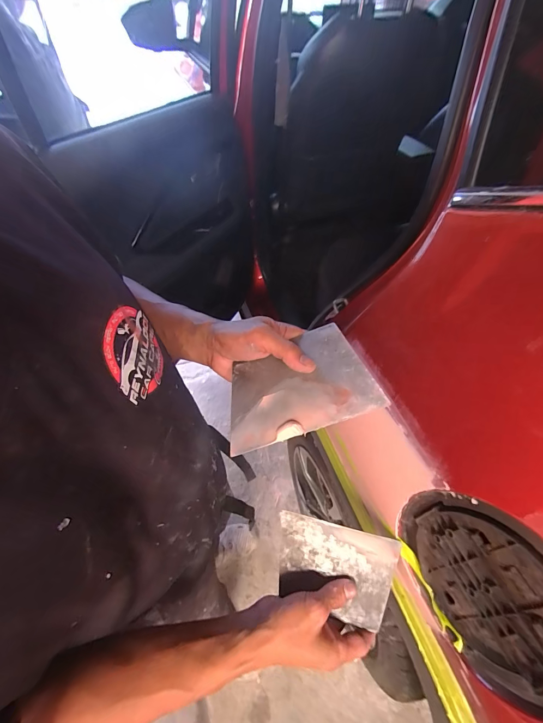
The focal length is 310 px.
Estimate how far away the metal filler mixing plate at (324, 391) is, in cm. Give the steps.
Edge pixels: (230, 449), (385, 394)
Real span ≈ 15.6 cm
Span in the image = √((385 − 230)² + (449 − 394)²) = 164 px
Depth = focal length × real span ÷ span in the image = 310 × 15.6 ÷ 164 = 29.5 cm
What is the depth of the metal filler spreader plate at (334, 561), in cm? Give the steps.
Edge pixels: (280, 558), (391, 588)
Real span ≈ 13.5 cm
Span in the image = √((391 − 280)² + (588 − 558)²) = 115 px
Depth = focal length × real span ÷ span in the image = 310 × 13.5 ÷ 115 = 36.4 cm
